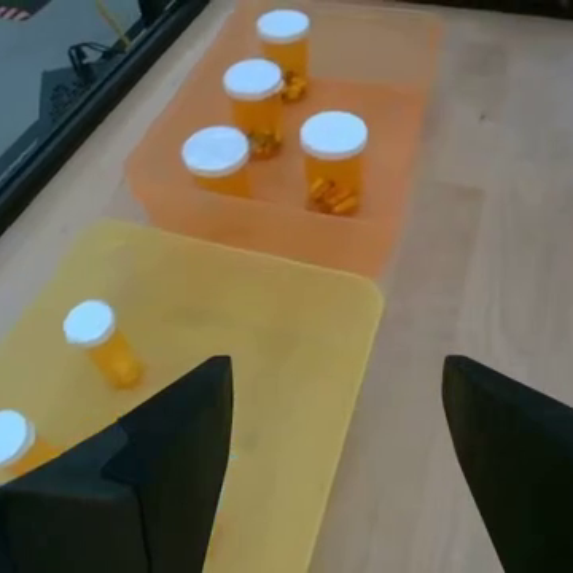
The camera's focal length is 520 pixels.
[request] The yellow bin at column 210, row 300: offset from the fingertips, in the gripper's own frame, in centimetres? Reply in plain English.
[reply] Measured from the fingertips in the gripper's own frame, the yellow bin at column 210, row 300 lies 6.6 centimeters to the left, 6.7 centimeters down and 22.4 centimeters forward.
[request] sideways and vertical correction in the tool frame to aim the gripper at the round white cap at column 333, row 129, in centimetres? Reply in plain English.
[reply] The gripper should go 1.5 centimeters to the right and 3.9 centimeters up.
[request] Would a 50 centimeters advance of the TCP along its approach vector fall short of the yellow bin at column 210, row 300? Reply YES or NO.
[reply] NO.
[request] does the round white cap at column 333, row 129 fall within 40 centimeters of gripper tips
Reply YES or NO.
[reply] YES.
